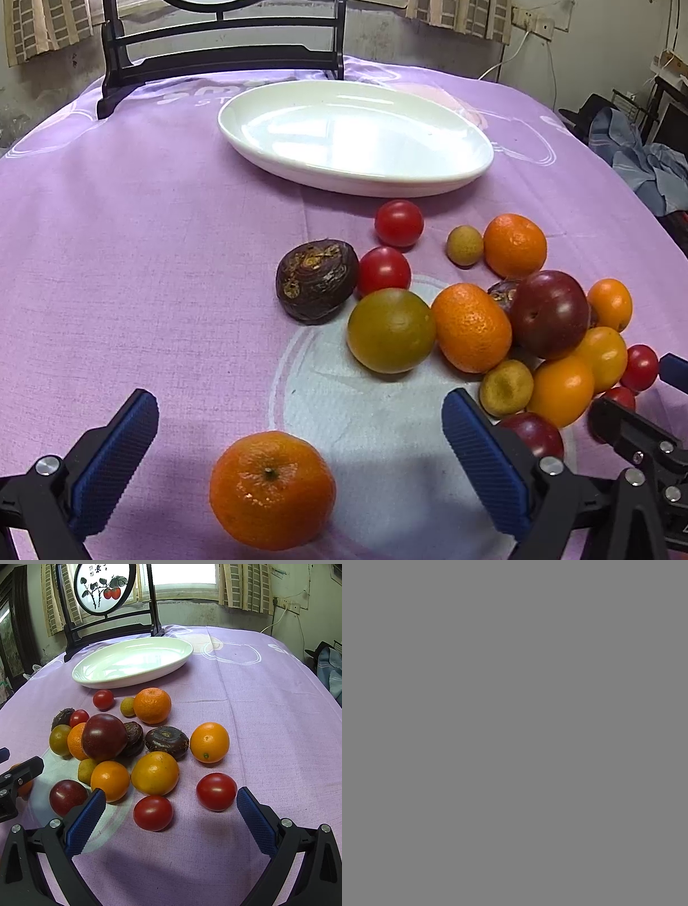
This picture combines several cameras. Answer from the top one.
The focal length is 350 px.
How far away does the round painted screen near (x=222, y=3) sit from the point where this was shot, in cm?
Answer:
34.9
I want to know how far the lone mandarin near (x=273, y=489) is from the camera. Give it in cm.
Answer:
9.0
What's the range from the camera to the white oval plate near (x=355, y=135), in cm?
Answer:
32.8
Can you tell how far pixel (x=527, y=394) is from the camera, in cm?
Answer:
13.7
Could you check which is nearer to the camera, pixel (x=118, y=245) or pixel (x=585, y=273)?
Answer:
pixel (x=118, y=245)
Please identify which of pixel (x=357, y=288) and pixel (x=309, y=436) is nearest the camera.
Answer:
pixel (x=309, y=436)
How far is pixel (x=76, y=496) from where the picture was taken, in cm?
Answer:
4.7
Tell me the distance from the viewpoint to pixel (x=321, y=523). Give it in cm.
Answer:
9.5
